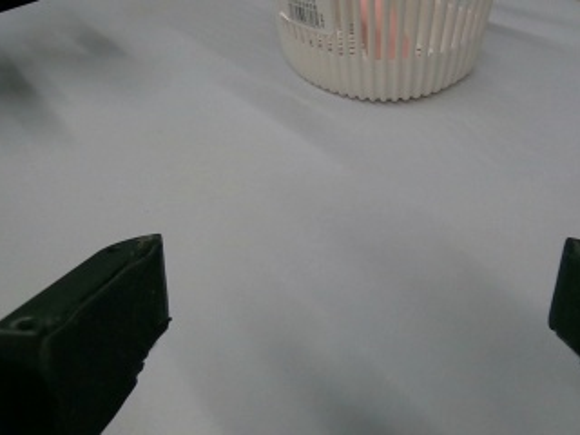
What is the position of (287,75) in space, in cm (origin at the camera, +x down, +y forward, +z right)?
(-10.7, 29.7, -0.2)

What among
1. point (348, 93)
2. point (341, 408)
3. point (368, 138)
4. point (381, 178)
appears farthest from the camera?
point (348, 93)

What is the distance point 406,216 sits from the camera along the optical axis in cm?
19.2

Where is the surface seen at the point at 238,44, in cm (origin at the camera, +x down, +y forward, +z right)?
(-14.9, 34.2, -4.4)

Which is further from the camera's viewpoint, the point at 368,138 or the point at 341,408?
the point at 368,138

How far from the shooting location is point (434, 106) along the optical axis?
0.809 ft

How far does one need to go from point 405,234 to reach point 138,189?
0.15 meters

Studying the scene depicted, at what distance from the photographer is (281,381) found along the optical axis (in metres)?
0.15

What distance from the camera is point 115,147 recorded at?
0.877 feet

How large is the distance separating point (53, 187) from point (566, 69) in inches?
13.41

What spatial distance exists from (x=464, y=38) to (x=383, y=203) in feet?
0.39

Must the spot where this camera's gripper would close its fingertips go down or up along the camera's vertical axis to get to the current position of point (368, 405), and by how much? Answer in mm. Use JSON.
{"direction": "down", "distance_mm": 61}

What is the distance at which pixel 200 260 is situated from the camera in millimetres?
194

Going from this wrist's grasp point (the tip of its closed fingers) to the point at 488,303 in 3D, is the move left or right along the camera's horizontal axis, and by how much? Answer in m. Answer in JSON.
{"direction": "right", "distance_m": 0.065}

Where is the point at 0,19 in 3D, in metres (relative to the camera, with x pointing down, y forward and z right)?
(-0.219, 0.456, -0.317)

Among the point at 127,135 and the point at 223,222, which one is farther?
the point at 127,135

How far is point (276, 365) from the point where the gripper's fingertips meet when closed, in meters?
0.07

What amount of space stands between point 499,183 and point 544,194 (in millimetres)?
22

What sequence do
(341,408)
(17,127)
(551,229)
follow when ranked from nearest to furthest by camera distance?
(341,408) < (551,229) < (17,127)

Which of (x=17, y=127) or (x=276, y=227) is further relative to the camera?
(x=17, y=127)

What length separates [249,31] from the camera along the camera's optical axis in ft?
1.17

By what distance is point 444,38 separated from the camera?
22.2cm

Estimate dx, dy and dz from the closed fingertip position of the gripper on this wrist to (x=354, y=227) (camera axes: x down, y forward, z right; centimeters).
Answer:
(-0.2, 8.1, 1.5)

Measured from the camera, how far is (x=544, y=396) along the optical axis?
0.13 m

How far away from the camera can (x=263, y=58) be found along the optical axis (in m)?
0.32

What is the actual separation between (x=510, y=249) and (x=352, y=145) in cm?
10.4

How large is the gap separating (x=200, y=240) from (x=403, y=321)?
0.11 m
